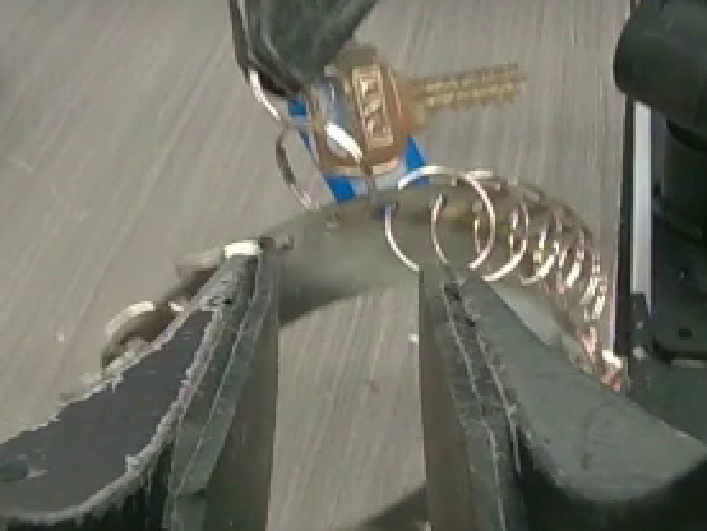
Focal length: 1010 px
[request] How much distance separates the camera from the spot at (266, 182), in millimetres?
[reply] roughly 611mm
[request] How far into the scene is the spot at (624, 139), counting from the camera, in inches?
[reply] roughly 23.3in
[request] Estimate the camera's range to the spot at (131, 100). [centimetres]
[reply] roughly 69.4cm
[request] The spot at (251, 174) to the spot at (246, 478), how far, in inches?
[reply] roughly 20.5in
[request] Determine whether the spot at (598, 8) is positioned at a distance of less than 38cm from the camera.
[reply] no
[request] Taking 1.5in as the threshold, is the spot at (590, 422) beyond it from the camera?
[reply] yes
